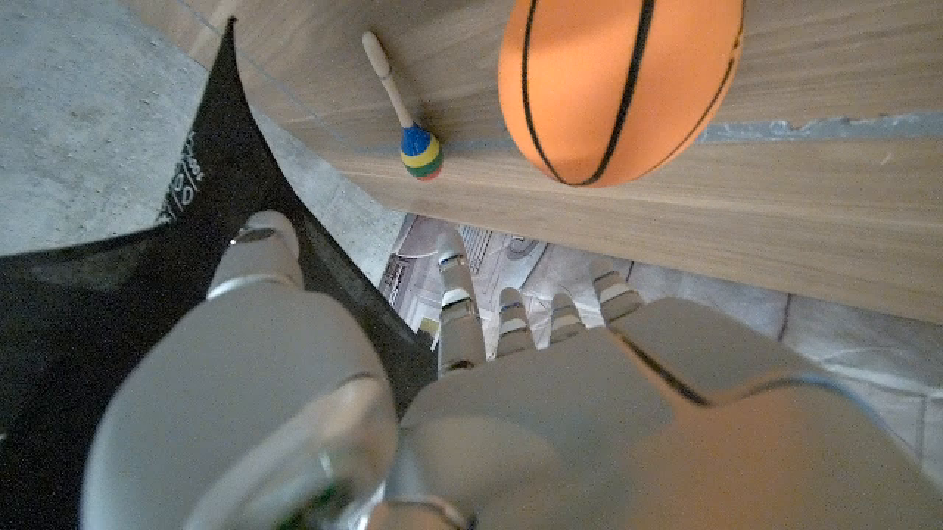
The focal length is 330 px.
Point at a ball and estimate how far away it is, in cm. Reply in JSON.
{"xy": [616, 66], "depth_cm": 14.3}
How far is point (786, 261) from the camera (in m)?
0.354
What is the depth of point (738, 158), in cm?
26.5
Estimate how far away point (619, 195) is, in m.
0.385
